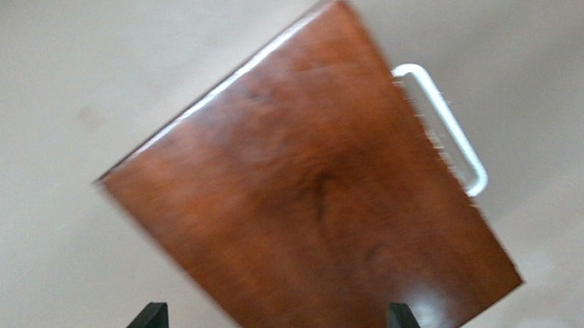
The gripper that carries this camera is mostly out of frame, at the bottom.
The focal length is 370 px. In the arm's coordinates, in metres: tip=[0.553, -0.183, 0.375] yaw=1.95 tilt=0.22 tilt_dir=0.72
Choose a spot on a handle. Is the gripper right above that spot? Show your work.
Handle: at (455, 138)
Going straight down, the gripper lands at: (275, 185)
Offset right in the image ≈ 0.193 m
Offset up in the image ≈ 0.021 m
Image right, in the arm's axes = (cos(yaw), sin(yaw)) = (cos(1.95), sin(1.95)) = (-0.370, 0.929)
Image up, in the arm's axes = (-sin(yaw), cos(yaw)) = (-0.929, -0.370)
Move = offset right × image right + offset up × image up = 0.193 × (-0.370, 0.929) + 0.021 × (-0.929, -0.370) = (-0.091, 0.172) m
Target = tip + move = (0.553, -0.183) + (-0.091, 0.172) = (0.462, -0.011) m
Length of the move = √((-0.091)² + 0.172²) = 0.195 m
Lined up (within 0.02 m)? 0.195 ≥ 0.02, so no
